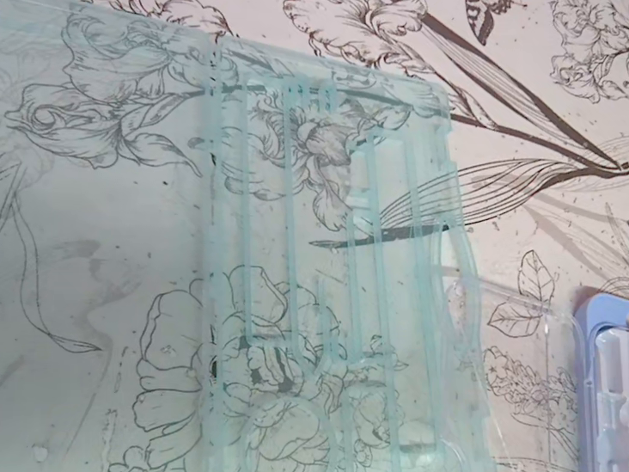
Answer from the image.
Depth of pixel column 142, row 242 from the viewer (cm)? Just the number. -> 29.4
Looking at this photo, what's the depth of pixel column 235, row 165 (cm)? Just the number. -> 32.6
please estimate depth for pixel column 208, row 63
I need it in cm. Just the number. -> 34.7
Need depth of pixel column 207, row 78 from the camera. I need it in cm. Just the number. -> 34.3
